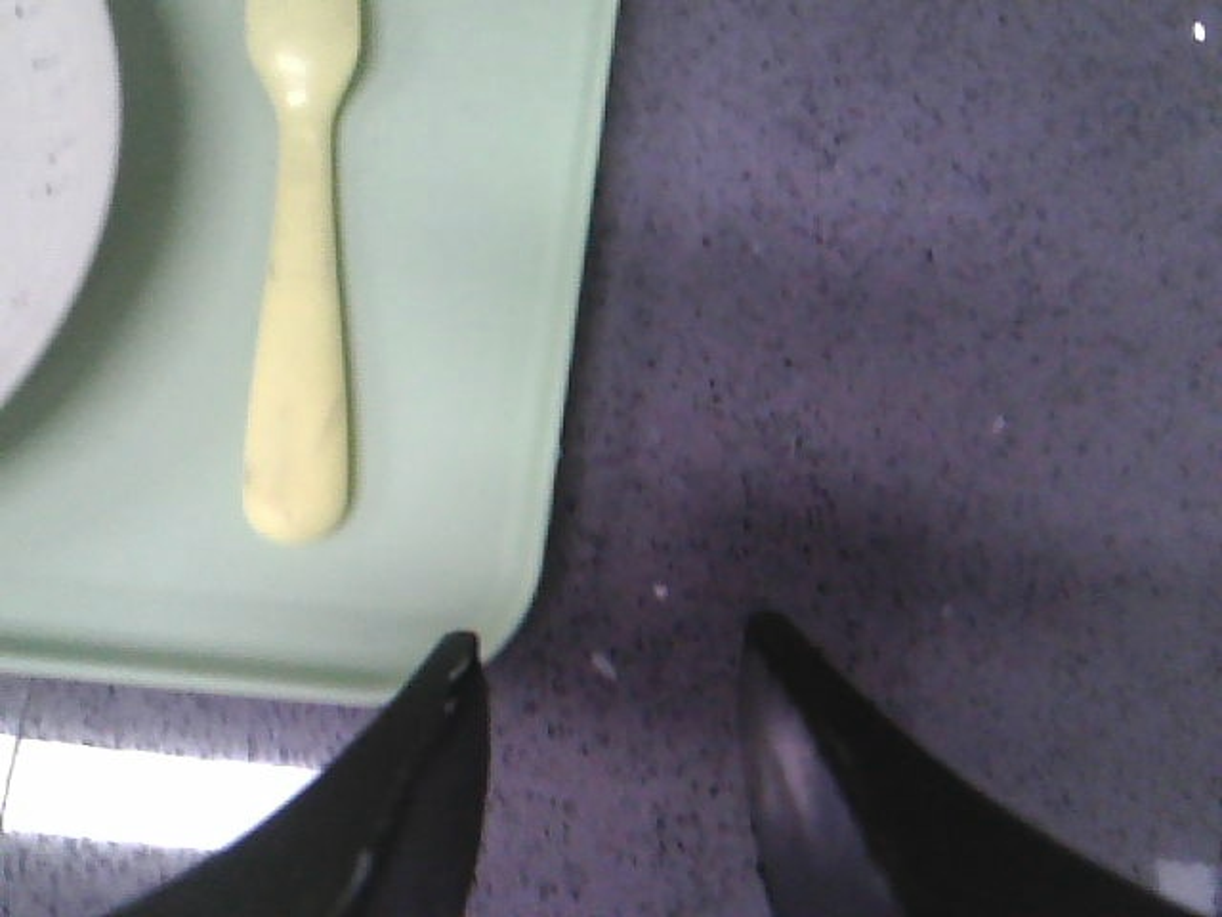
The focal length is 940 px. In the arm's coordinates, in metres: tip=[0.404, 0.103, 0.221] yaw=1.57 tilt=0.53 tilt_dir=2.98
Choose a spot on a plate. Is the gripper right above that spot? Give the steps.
Plate: pixel (58, 46)
Spot straight below the gripper: (586, 648)
Gap right in the picture ~ -0.117 m
Gap up in the picture ~ 0.138 m
Picture right, in the arm's axes = (cos(yaw), sin(yaw)) = (cos(1.57), sin(1.57)) = (0.001, 1.000)
Picture up, in the arm's axes = (-sin(yaw), cos(yaw)) = (-1.000, 0.001)
Move = gap right * picture right + gap up * picture up = -0.117 * (0.001, 1.000) + 0.138 * (-1.000, 0.001) = (-0.138, -0.117) m
New position = tip + move = (0.404, 0.103) + (-0.138, -0.117) = (0.266, -0.014) m
Distance to move = sqrt((-0.138)**2 + (-0.117)**2) = 0.181 m
Lined up (within 0.02 m)? 0.181 >= 0.02, so no
